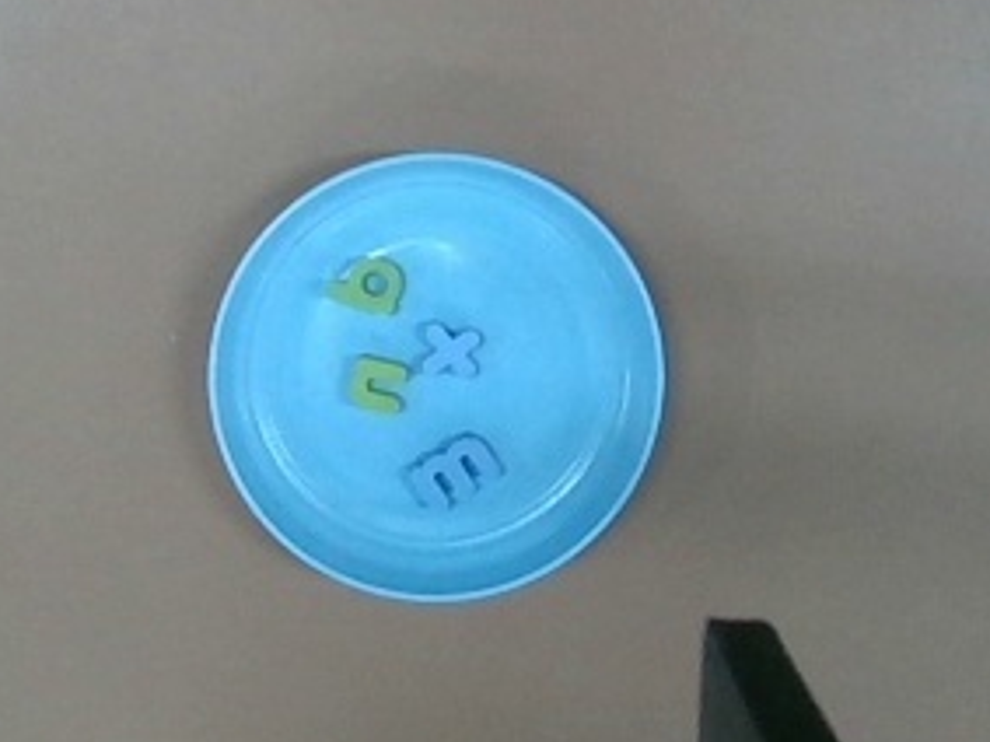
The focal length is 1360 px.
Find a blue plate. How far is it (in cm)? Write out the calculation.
Pixel: (439, 341)
Opposite edges: (211, 378), (662, 378)
Size in the image = 662 - 211 = 451 px
Physical size ~ 19.9 cm
Distance = focal length * physical size / size in the image = 1360 * 19.9 / 451 = 60.0 cm
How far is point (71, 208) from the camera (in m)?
0.616
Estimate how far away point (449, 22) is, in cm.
61.4
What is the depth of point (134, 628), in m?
0.629
